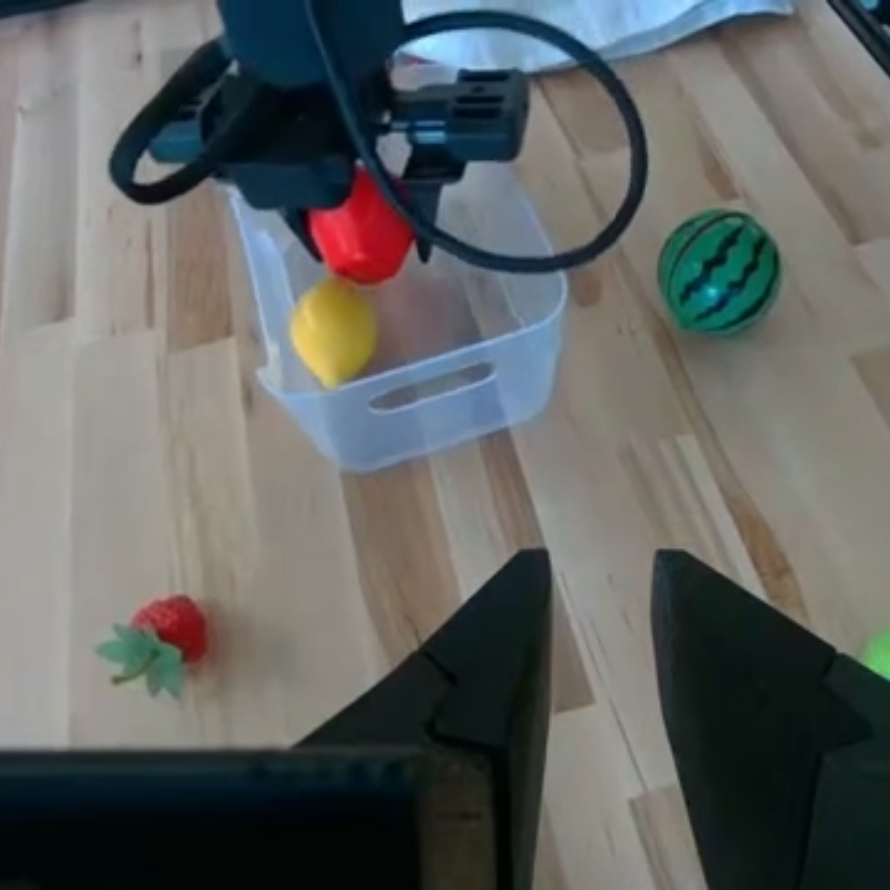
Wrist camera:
For pointing straight at the strawberry, is the needed shift up or down in the camera frame?
Down

Determine how far the end effector tips are from the striped watermelon.
31.6 centimeters

Moving forward 10 centimeters along where it's aimed, does the hand stay short of the strawberry?
Yep

